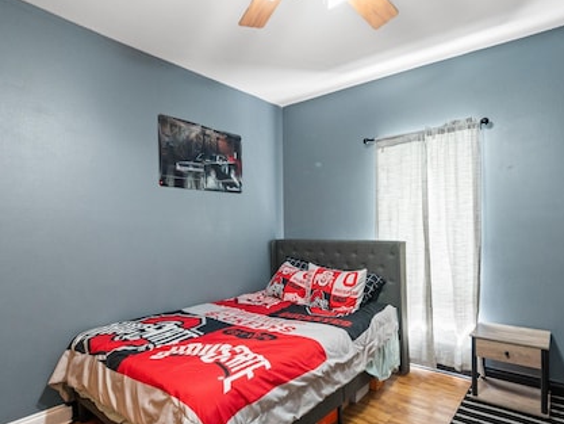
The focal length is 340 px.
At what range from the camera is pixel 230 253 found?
11.2ft

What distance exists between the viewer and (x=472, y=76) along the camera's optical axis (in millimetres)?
2687

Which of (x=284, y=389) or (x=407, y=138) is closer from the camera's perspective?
(x=284, y=389)

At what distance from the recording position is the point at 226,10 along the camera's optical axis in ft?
7.57

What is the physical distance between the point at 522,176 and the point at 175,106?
2.88m

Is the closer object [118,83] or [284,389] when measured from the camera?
[284,389]

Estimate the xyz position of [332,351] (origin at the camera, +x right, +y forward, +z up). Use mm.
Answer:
(317, 2008, -856)

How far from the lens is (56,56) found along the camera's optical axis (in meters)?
2.44

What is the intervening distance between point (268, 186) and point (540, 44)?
271cm

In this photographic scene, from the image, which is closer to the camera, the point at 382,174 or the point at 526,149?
the point at 526,149

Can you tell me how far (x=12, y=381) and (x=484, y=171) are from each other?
3.55 metres

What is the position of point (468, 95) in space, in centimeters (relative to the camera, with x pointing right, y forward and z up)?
(155, 270, 96)

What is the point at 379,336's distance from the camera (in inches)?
97.5

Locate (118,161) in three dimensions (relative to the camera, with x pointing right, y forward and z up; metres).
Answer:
(-1.21, 2.70, 0.37)

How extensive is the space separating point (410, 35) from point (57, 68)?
8.10 feet

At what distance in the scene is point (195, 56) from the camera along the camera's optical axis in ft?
9.58

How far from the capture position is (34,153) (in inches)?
91.4

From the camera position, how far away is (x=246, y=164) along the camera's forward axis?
364 cm

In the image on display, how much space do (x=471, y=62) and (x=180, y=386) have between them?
3.07 m

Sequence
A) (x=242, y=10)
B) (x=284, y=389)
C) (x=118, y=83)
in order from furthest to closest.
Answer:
(x=118, y=83)
(x=242, y=10)
(x=284, y=389)

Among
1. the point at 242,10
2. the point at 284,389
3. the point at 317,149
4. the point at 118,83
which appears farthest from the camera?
the point at 317,149

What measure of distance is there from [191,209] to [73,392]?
1.55 metres

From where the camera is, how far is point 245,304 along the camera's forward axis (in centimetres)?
300
